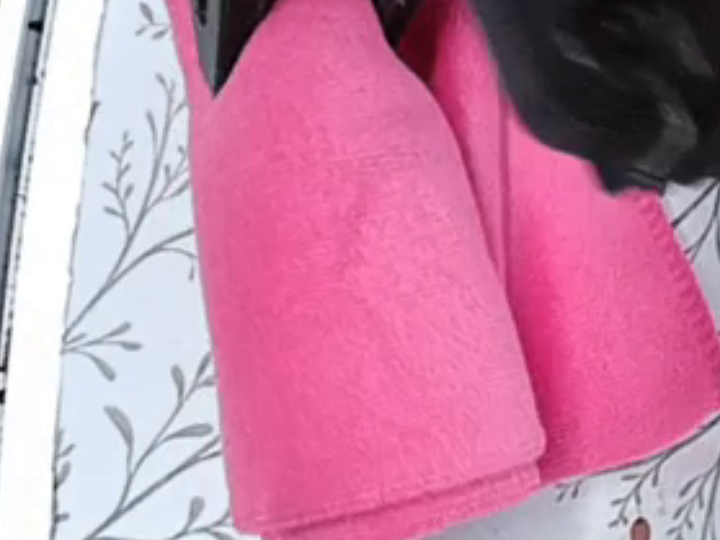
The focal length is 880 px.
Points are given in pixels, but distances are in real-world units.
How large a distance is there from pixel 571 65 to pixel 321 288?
3.27 inches

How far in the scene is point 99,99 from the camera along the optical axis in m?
0.205

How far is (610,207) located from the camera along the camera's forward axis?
0.178m

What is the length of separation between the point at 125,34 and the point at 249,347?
10.3cm

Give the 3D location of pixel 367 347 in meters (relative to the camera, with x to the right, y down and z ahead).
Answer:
(0.001, 0.012, 0.140)

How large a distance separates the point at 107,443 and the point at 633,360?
118 millimetres

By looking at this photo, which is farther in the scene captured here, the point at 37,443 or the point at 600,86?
the point at 37,443

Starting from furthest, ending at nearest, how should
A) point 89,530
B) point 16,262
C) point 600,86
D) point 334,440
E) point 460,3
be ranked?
point 16,262 → point 89,530 → point 460,3 → point 334,440 → point 600,86

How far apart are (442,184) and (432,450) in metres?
0.046

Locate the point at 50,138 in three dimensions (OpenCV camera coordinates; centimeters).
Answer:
(-7.9, -3.3, 21.4)

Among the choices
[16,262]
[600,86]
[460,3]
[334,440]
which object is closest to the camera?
[600,86]

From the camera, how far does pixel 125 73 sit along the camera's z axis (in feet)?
0.678

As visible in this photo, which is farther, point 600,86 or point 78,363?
point 78,363

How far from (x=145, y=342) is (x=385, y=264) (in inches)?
3.13

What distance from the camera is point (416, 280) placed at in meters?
0.144

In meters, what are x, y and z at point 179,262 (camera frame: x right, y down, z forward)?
(-0.042, -0.002, 0.202)

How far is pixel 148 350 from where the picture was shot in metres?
0.199

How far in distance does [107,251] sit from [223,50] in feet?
0.238

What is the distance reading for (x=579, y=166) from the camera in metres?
0.176

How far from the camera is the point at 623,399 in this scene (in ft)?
0.588

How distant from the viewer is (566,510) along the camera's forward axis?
0.198 metres

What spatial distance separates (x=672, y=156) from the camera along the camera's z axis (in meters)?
0.067
